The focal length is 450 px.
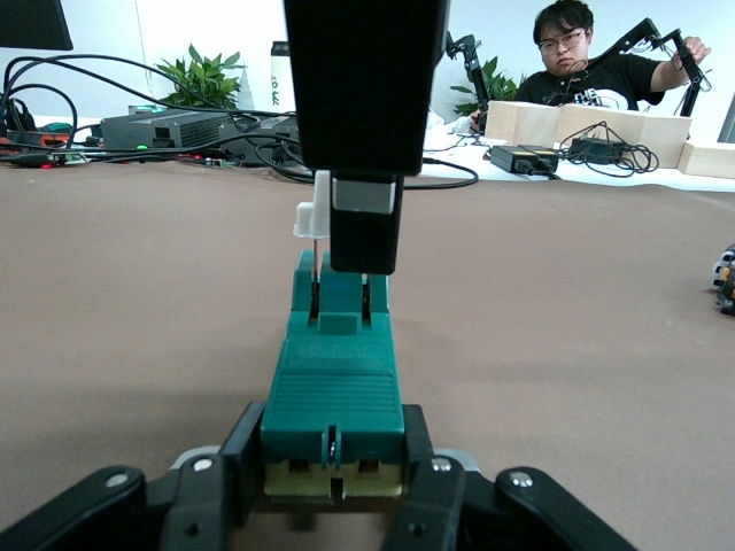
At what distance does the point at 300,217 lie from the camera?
0.171m

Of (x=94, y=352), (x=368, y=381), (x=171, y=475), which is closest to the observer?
(x=171, y=475)

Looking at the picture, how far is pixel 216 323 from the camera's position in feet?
0.782

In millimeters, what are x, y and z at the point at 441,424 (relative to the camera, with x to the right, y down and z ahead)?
(28, 57, 176)

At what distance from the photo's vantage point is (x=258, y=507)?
0.451 ft

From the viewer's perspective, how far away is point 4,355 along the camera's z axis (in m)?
0.205

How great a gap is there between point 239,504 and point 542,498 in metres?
0.081

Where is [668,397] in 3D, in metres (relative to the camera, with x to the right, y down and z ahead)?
(0.132, 0.052, 0.196)

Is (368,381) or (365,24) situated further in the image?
(368,381)

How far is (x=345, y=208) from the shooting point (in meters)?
0.139

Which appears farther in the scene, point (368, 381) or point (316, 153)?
point (368, 381)

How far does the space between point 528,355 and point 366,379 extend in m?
0.107

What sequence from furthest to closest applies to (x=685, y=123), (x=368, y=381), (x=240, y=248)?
(x=685, y=123), (x=240, y=248), (x=368, y=381)

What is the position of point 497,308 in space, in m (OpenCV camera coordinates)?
(0.077, 0.017, 0.268)

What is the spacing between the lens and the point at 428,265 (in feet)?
1.070

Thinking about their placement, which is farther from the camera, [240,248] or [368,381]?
[240,248]

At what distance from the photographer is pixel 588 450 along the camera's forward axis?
165 mm

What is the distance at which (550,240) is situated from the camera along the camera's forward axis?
391 millimetres

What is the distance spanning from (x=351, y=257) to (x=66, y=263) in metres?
0.250

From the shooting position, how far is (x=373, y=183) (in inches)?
5.20

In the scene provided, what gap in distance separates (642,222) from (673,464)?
36.6 cm

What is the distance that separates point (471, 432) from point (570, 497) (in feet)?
0.232

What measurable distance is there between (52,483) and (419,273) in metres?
0.229
